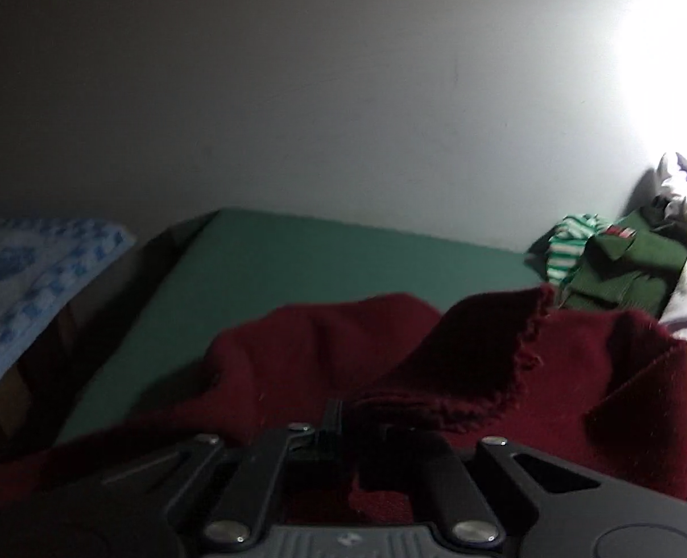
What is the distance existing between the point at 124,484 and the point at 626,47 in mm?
656

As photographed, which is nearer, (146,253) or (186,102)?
(186,102)

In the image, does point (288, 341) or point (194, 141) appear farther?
point (194, 141)

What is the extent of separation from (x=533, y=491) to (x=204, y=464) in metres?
0.067

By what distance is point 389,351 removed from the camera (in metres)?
0.317

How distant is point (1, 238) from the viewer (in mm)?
434

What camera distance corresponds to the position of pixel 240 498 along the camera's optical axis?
6.6 cm

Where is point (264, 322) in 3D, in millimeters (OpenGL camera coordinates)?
(-59, -32, -308)

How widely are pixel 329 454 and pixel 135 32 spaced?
22.39 inches

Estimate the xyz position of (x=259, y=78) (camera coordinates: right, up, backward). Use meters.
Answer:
(-0.105, 0.249, -0.476)

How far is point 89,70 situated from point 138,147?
0.143 m

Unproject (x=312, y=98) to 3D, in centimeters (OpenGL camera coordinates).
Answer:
(-3.9, 22.4, -48.9)

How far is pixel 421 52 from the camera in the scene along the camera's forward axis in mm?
453

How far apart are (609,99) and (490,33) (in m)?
0.192

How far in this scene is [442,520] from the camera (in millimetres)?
61

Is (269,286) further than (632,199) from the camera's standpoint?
No

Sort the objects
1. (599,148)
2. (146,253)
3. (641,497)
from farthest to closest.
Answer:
(146,253) → (599,148) → (641,497)

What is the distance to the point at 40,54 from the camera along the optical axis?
0.436 metres

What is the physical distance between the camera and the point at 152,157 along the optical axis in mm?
528

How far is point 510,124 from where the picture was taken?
49.1 centimetres

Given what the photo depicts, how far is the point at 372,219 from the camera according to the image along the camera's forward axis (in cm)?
56.8

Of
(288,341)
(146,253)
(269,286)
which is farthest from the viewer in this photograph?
(146,253)

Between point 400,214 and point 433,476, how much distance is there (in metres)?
0.507
